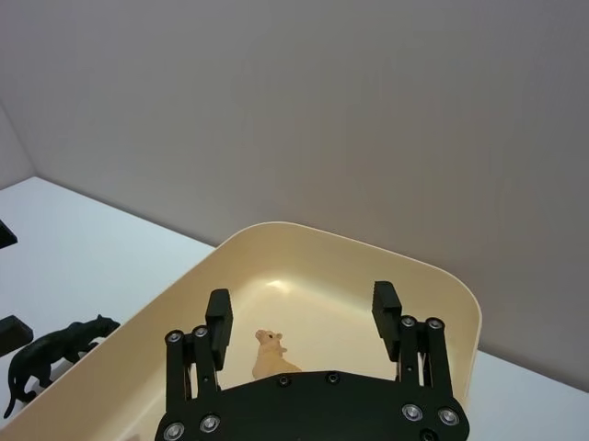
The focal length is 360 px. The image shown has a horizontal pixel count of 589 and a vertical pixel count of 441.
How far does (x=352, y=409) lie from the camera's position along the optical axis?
10.5 centimetres

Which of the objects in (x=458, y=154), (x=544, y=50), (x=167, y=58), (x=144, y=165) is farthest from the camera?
(x=144, y=165)

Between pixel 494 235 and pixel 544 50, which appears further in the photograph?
pixel 494 235

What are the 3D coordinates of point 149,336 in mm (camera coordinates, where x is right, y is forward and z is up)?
(-132, 323, -105)

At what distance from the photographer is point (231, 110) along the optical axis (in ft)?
1.21

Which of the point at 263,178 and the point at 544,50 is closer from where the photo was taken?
the point at 544,50

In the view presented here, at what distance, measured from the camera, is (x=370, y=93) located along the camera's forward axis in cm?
28.7

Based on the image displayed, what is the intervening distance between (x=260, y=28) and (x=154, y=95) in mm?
173

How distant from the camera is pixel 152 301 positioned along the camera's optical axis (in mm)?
321

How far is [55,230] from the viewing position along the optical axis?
558mm

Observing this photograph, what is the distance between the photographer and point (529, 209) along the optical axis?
0.884 ft

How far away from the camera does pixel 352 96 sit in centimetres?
29.6

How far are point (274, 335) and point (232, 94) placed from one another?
0.821 feet

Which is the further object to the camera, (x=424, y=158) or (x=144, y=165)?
(x=144, y=165)

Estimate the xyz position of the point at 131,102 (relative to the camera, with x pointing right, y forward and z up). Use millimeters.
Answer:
(-203, 442, 146)

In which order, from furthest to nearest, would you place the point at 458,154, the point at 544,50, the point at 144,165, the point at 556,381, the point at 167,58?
1. the point at 144,165
2. the point at 167,58
3. the point at 556,381
4. the point at 458,154
5. the point at 544,50

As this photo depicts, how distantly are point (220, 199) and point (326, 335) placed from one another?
8.15 inches

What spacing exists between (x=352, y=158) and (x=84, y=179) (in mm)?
501

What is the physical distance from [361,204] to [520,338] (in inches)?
7.52

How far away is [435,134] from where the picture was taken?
0.910ft

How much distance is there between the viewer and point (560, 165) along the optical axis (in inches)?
9.65

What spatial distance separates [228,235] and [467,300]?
29.8cm

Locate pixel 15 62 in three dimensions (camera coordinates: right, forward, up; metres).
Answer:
(-0.415, 0.529, 0.233)
